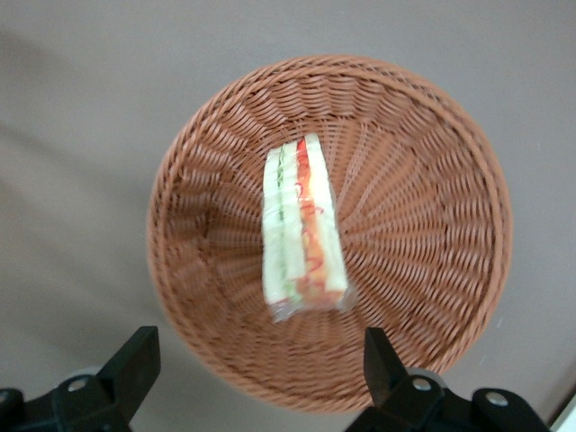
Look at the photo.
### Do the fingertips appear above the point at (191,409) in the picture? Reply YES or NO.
YES

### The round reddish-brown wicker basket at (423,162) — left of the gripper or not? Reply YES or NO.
NO

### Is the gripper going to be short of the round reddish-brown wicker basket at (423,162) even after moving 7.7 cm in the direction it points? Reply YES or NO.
YES

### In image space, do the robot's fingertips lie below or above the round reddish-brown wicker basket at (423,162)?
below

